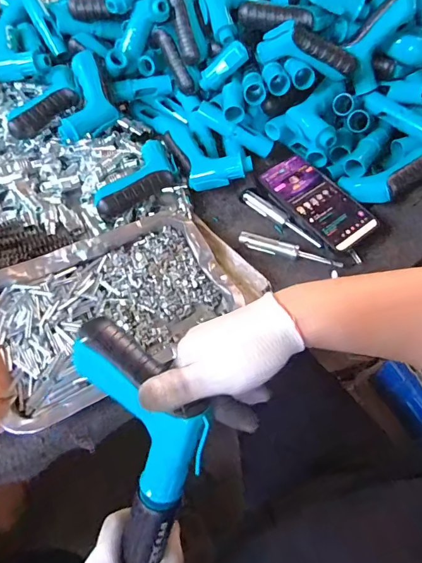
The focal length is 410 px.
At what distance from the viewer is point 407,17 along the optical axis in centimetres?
51.4

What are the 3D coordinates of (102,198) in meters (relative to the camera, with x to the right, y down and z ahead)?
(-0.133, -0.102, 0.502)

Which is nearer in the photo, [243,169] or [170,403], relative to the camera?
[170,403]

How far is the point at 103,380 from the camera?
0.30 meters

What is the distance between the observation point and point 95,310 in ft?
1.53

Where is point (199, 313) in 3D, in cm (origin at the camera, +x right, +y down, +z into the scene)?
(-1.2, 3.5, 46.2)

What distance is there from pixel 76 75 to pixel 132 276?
33.8 cm

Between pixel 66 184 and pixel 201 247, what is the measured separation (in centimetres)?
21.6

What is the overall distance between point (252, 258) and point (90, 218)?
0.22 m

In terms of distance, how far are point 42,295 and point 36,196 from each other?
0.554ft

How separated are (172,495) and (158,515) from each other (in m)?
0.02

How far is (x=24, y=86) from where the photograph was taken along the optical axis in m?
0.63

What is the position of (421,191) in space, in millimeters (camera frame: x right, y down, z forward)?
(280, -120, 517)

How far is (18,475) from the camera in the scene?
407 mm

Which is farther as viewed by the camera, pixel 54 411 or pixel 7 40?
pixel 7 40

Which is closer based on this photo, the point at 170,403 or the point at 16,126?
the point at 170,403

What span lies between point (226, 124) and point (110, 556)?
0.51 meters

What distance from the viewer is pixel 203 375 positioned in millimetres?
282

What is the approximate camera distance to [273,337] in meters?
0.29

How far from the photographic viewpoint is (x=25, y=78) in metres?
0.63

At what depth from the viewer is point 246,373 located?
0.28 metres

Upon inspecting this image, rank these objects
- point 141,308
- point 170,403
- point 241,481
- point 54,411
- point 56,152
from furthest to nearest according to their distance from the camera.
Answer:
1. point 56,152
2. point 241,481
3. point 141,308
4. point 54,411
5. point 170,403

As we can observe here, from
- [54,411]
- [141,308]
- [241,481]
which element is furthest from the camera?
[241,481]
